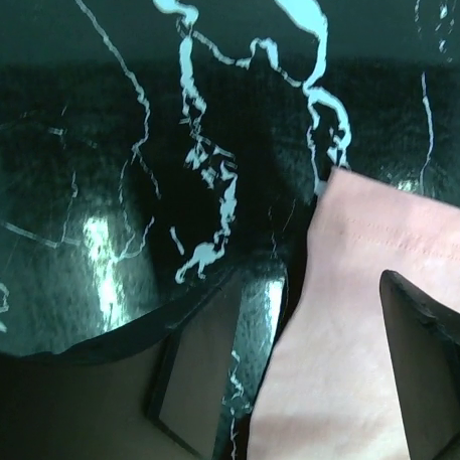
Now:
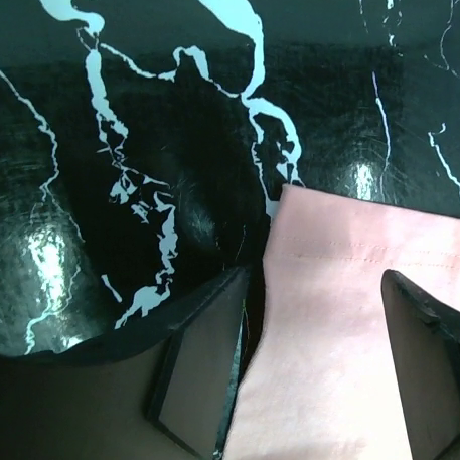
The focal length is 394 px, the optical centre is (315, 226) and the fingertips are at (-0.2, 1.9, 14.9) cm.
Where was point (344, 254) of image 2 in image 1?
[381, 237]
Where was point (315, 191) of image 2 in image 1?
[360, 177]
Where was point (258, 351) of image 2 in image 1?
[294, 316]
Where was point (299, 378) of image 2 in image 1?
[329, 348]
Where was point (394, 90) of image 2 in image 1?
[440, 91]
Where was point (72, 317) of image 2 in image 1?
[143, 262]
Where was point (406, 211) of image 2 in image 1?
[442, 205]
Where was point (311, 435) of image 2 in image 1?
[334, 406]
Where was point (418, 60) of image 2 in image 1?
out of view
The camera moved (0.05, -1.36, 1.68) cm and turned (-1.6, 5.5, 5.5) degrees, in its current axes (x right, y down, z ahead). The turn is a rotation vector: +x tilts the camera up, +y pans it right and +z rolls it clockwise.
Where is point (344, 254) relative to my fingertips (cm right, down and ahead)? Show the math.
Match in image 1: (381, 237)
Lens distortion: small
Corrected for the turn = (381, 237) rotated by (1.6, -5.5, -5.5) degrees = (343, 221)
Shift in y = 221 - 254 = -33 px
Pixels from centre = 221 - 226 = -5 px
Depth = (focal length * move down - pixels from centre * move ahead) / shift = (394 * (-1.36) - (-5) * 1.68) / (-33) = (-535.84 - (-8.4)) / (-33) = -527.44 / (-33) = 16.0 cm
Right of the camera = (x - centre x) * depth / focal length = (344 - 315) * 16.0 / 394 = 1.2 cm
Down from the camera = (y - centre y) * depth / focal length = (254 - 226) * 16.0 / 394 = 1.1 cm
From the fingertips = (right, down, depth) - fingertips = (1.2, 1.1, 16.0) - (-0.2, 1.9, 14.9) = (1.4, -0.8, 1.1) cm
Between the fingers? maybe
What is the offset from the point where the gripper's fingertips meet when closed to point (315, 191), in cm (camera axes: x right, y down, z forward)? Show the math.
Match in image 1: (360, 177)
Lens distortion: small
Corrected for the turn = (360, 177) rotated by (1.6, -5.5, -5.5) degrees = (317, 164)
Shift in y = 164 - 191 = -27 px
Pixels from centre = 164 - 226 = -62 px
Depth = (focal length * move down - pixels from centre * move ahead) / shift = (394 * (-1.36) - (-62) * 1.68) / (-27) = (-535.84 - (-104.16)) / (-27) = -431.68 / (-27) = 16.0 cm
Right of the camera = (x - centre x) * depth / focal length = (315 - 315) * 16.0 / 394 = 0.0 cm
Down from the camera = (y - centre y) * depth / focal length = (191 - 226) * 16.0 / 394 = -1.4 cm
From the fingertips = (right, down, depth) - fingertips = (0.0, -1.4, 16.0) - (-0.2, 1.9, 14.9) = (0.2, -3.3, 1.1) cm
Between the fingers? no
